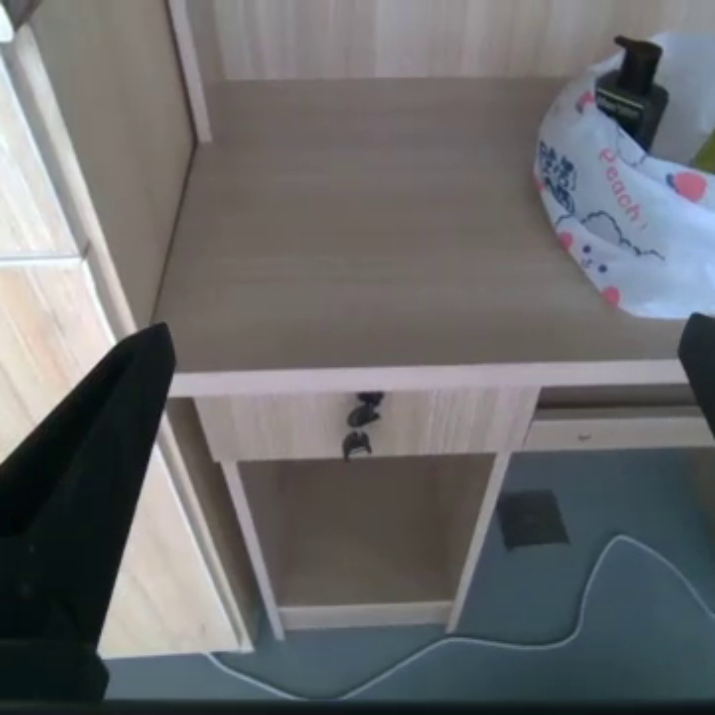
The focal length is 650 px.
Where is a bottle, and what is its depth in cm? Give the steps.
Location: (630, 96)
Opposite edges: (600, 78), (667, 104)
Apparent size = sqrt((667 - 600)**2 + (104 - 78)**2) = 72 px
True size ~ 6.1 cm
Depth = focal length * true size / apparent size = 650 * 6.1 / 72 = 55.1 cm
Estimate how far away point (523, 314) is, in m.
0.51
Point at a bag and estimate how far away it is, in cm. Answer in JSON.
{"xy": [688, 245], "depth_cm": 47.4}
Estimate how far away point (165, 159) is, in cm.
54.8
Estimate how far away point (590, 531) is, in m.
1.09
